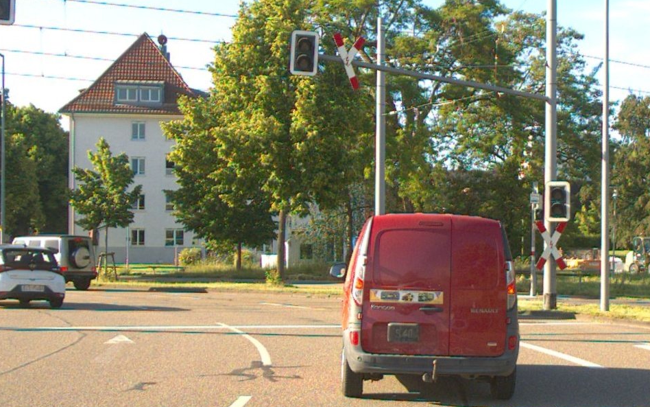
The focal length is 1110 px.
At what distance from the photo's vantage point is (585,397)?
1107cm

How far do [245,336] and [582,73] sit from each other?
142 ft

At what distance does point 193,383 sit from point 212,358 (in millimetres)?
2677

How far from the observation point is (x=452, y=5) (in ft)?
151

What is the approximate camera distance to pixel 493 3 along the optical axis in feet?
156

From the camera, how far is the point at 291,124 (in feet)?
136

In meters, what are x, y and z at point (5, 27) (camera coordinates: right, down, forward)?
(-6.42, -3.38, 23.12)

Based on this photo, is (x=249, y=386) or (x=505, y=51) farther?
(x=505, y=51)

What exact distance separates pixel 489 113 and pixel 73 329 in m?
38.2

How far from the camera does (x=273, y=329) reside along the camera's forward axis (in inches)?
800

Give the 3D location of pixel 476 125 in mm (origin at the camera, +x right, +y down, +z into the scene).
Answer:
(7928, -3907, 57611)

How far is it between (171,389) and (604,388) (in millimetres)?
4592

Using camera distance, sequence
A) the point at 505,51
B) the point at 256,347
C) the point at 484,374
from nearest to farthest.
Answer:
the point at 484,374
the point at 256,347
the point at 505,51

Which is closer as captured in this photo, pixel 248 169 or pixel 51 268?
pixel 51 268

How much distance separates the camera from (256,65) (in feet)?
133

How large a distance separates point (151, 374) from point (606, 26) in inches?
698

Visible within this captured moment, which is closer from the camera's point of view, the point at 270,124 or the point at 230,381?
the point at 230,381

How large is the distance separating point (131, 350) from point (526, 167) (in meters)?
39.7

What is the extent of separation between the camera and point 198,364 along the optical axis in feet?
45.5

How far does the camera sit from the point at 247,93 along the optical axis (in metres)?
40.6

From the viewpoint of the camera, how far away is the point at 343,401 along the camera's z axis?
35.0 ft

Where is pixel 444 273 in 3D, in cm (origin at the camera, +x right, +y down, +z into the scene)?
(111, 62, 1022)

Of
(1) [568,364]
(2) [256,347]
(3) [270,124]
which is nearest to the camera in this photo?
(1) [568,364]
